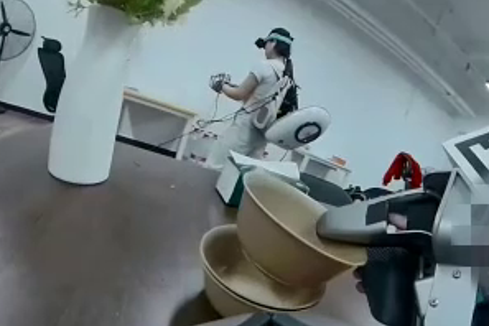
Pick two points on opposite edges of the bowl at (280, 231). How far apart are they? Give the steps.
Physical size ≈ 8.7 cm
Edges: (241, 206), (344, 271)
Size in the image = √((344 − 241)² + (271 − 206)²) = 122 px
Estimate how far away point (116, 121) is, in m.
0.320
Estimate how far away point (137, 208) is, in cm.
31.0
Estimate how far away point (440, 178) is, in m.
0.150
